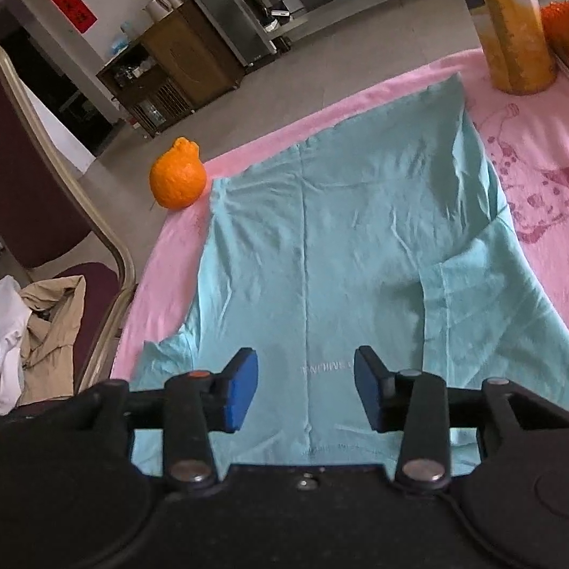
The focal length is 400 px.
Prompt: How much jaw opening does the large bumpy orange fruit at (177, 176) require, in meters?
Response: about 0.099m

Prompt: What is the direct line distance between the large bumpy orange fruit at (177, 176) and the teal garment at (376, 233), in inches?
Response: about 14.2in

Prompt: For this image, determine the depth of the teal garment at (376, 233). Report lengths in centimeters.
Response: about 38.4cm

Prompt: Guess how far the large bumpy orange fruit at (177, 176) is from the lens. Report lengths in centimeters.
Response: about 59.5cm

